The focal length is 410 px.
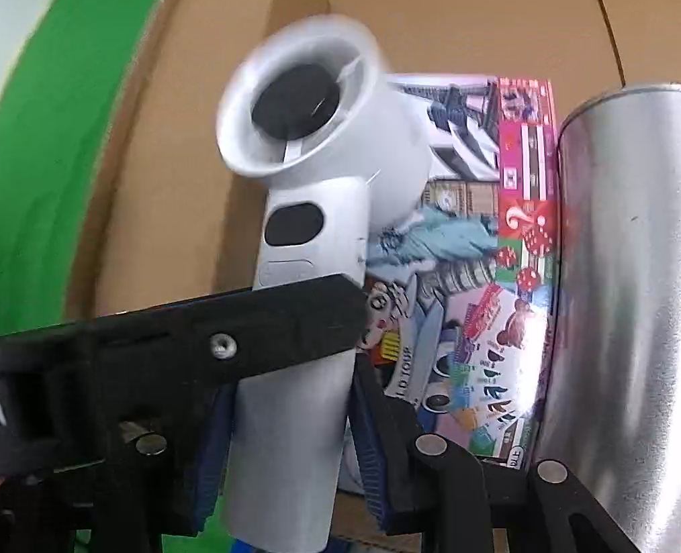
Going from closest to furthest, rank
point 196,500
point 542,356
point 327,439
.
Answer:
point 196,500
point 327,439
point 542,356

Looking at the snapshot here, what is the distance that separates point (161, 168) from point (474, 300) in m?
0.154

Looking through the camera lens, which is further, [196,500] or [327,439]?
[327,439]

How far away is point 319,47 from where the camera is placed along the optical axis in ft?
0.389

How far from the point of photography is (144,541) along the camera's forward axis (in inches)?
1.84

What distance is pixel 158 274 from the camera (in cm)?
16.3

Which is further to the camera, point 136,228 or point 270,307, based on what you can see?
point 136,228

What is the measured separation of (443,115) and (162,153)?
141mm

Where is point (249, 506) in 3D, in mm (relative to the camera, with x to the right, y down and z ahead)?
(-24, 67, 104)

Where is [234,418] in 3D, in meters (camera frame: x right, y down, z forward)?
(-0.028, 0.039, 0.105)

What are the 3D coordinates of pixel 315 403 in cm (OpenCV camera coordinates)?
(-0.6, 3.2, 10.0)

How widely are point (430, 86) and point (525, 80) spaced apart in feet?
0.179

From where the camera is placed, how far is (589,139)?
136mm

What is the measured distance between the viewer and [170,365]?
2.42 inches

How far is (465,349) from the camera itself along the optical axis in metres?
0.173

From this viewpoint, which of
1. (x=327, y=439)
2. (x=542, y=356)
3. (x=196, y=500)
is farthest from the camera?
(x=542, y=356)

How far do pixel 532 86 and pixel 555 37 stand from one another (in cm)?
5.1

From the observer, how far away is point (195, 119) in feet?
0.566

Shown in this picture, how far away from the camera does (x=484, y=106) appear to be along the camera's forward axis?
19.0 cm

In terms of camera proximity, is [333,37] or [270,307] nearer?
[270,307]

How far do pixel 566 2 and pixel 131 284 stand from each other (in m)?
0.305

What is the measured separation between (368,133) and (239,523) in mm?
119

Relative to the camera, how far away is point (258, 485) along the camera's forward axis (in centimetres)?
10.3
